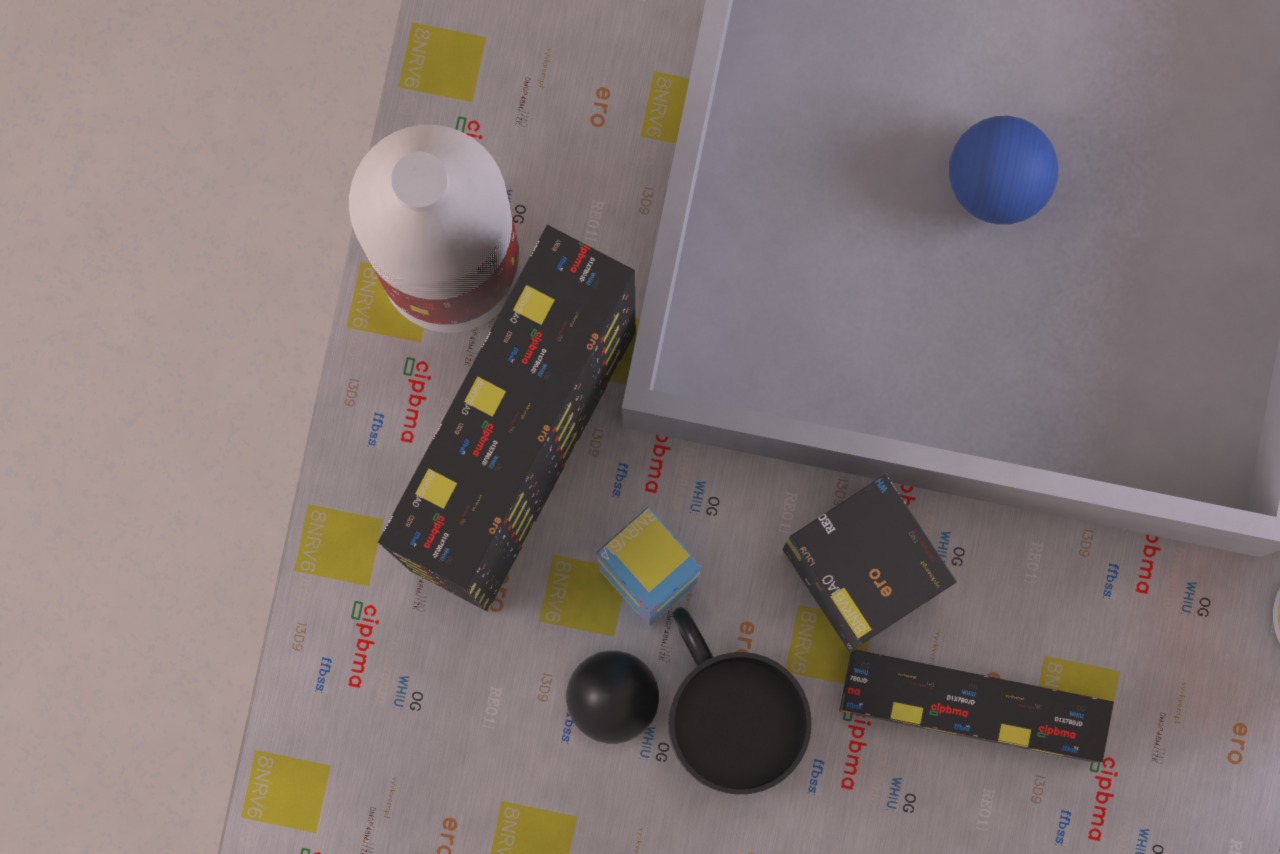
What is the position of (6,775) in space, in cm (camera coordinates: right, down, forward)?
(-51.0, 28.1, 289.2)

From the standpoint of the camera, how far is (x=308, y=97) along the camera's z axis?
294.6cm

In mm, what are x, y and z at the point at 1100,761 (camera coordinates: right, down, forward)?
(276, 200, 2150)

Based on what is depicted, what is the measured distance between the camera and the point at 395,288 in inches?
81.46

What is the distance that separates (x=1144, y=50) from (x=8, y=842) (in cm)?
119.3

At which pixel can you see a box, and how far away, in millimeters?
(648, 566), 2020 millimeters

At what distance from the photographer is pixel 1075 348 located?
2.218 meters

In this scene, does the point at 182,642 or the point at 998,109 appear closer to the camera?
the point at 998,109

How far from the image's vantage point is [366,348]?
2.221 metres

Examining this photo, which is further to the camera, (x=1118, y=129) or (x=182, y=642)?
(x=182, y=642)

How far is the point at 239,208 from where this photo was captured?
293.7 centimetres

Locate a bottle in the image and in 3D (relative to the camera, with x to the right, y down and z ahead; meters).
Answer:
[436,227], at (-0.111, -0.108, 1.951)

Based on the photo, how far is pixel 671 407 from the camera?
209.7cm

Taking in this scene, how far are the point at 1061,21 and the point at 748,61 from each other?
0.197 metres

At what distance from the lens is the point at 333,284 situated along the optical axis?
2931 mm

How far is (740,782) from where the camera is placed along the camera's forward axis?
2.191m

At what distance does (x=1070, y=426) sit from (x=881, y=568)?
20.1 cm

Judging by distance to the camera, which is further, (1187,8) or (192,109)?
(192,109)

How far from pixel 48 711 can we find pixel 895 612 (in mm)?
1039
